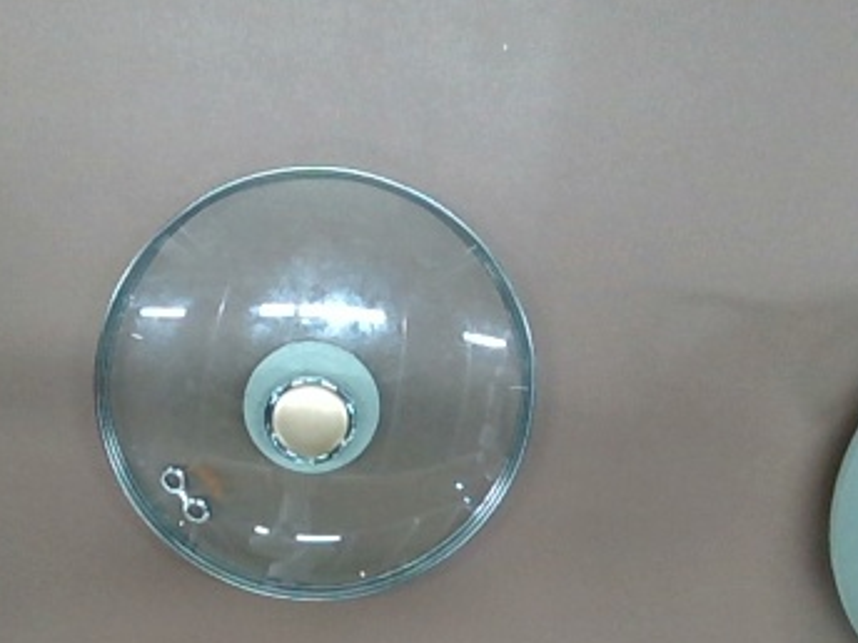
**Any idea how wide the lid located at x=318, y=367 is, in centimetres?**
23.8 cm

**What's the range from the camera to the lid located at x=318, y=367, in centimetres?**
49.5 cm

